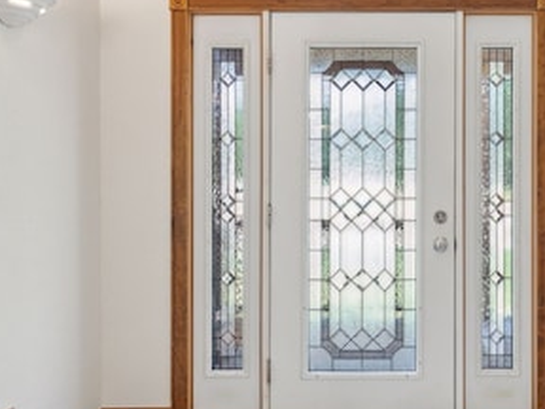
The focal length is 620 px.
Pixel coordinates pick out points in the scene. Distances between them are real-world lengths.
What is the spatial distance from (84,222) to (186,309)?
589 millimetres

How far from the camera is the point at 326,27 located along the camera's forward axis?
2.80m

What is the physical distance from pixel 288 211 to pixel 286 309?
450mm

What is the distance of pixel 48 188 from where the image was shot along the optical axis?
100 inches

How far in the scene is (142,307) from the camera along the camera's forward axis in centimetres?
301

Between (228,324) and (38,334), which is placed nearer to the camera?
(38,334)

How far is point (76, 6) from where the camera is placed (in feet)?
8.98

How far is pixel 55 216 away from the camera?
2613 mm

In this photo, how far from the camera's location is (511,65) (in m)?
2.70

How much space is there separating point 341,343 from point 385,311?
0.25 m

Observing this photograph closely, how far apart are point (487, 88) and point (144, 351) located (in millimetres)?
1980

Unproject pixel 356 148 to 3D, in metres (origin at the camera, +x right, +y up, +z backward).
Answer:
(0.39, 0.26, -2.82)

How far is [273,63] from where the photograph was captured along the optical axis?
2.85 metres

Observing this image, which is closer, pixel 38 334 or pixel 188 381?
pixel 38 334

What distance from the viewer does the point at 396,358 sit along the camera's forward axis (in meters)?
2.86

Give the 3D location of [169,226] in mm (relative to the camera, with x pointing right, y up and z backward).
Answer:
(-453, -93, -2966)

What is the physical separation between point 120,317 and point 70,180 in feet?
2.28

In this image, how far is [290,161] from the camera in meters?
2.86

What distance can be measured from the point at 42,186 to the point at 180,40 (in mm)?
889

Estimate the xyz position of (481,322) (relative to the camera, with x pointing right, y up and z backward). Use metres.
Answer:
(0.97, -0.55, -2.80)
